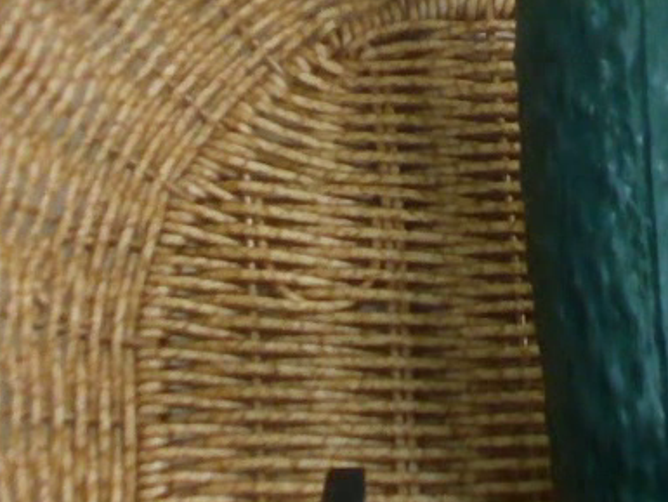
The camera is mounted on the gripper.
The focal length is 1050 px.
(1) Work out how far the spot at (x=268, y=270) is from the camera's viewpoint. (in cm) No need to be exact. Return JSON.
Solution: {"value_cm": 25}
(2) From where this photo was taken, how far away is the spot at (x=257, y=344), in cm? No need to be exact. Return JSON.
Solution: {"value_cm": 25}
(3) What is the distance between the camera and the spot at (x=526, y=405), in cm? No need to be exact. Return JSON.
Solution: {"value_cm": 24}
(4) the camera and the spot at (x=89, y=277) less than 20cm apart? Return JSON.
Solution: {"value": false}
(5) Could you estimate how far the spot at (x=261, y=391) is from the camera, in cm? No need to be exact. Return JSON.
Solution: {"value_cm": 25}
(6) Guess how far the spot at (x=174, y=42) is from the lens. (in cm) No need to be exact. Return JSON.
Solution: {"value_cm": 25}
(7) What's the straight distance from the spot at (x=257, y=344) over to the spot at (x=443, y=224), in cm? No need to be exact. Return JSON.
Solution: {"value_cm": 5}
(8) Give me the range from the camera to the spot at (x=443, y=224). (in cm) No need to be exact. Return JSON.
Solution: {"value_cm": 25}
